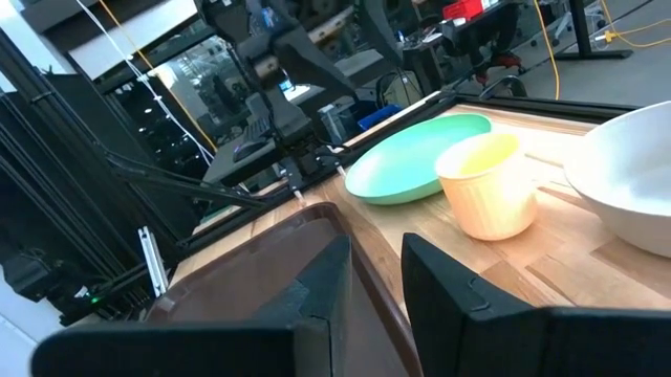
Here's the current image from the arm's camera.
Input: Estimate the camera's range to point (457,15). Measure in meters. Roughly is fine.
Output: about 2.43 m
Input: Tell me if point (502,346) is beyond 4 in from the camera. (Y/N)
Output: N
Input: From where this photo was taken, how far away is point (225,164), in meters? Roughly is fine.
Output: about 1.16 m
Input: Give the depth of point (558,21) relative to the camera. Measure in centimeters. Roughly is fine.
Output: about 348 cm
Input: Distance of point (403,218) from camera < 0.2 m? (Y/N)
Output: N
